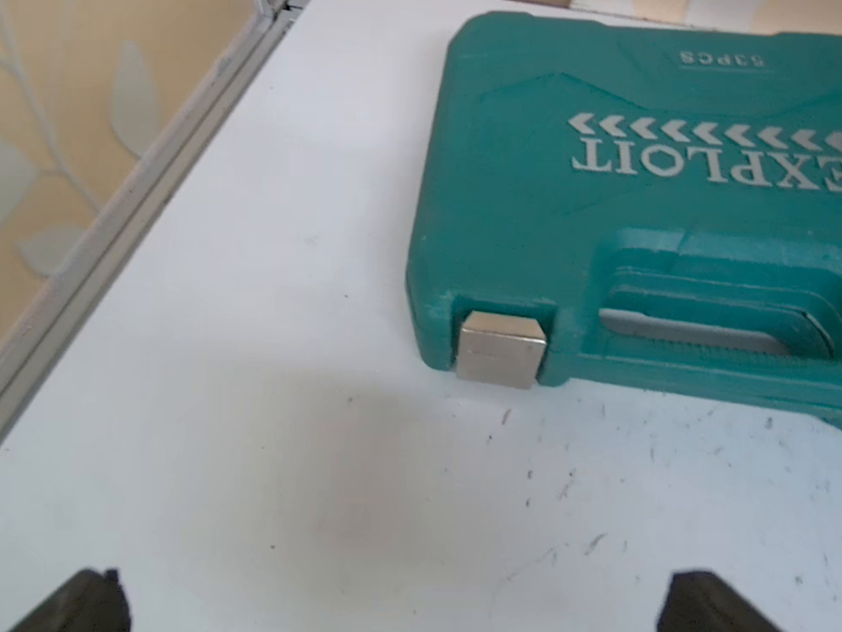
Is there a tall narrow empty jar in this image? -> No.
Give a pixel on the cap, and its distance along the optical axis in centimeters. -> The camera can't see the cap from here.
Relative move from jaws to the green tool case at (730, 209)? -> Head 13.4 cm to the right, 0.8 cm up and 15.2 cm forward.
